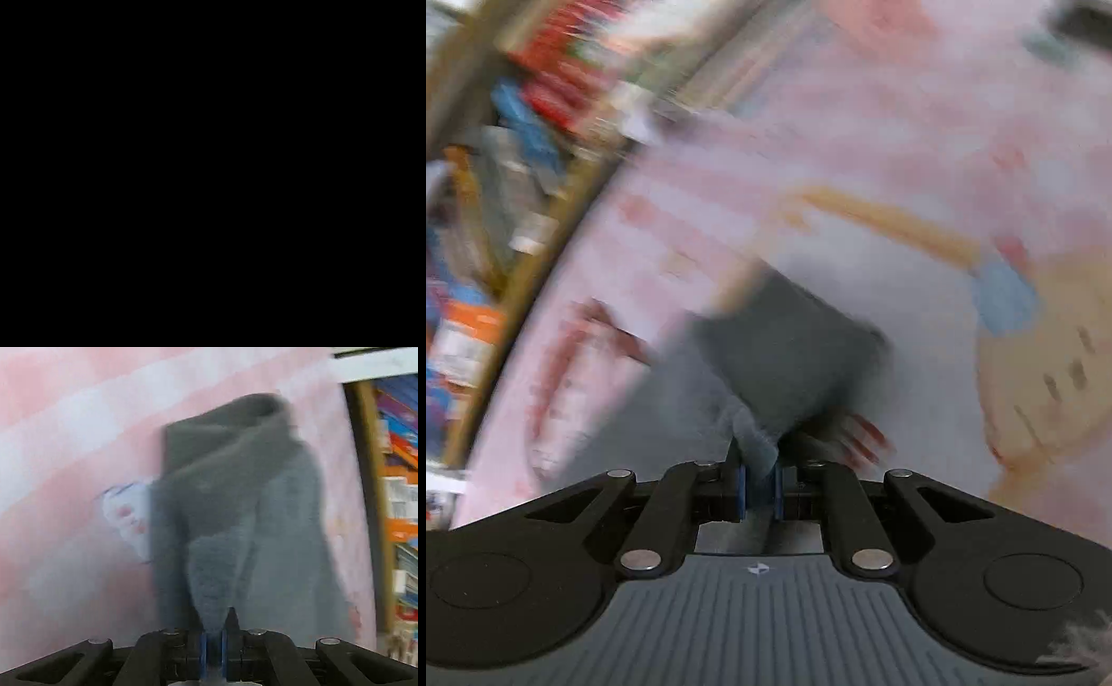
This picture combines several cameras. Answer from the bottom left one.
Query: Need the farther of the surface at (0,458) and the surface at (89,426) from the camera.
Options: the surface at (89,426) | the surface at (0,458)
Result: the surface at (89,426)
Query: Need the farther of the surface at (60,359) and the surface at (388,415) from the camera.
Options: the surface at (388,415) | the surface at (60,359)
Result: the surface at (388,415)
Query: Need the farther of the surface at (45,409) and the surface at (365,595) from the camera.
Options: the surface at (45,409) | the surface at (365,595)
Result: the surface at (365,595)
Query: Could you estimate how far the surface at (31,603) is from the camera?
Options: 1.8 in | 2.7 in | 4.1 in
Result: 4.1 in
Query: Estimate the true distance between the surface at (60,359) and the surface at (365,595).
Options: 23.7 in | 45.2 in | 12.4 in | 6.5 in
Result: 23.7 in
